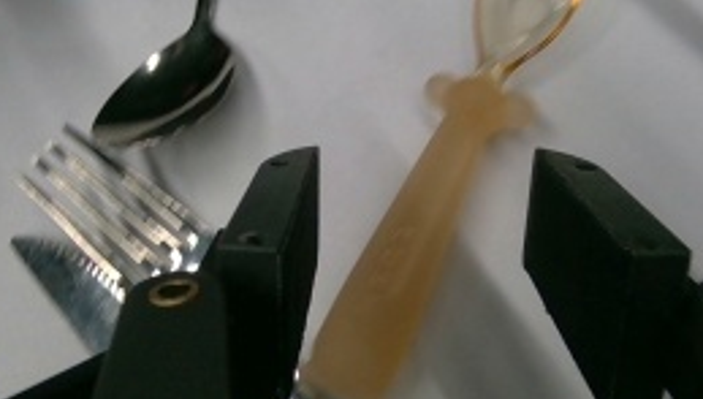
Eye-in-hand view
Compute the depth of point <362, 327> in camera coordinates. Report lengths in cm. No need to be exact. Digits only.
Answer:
13
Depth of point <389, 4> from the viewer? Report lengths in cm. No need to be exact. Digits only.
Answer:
16
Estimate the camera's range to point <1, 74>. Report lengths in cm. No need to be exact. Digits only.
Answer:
18
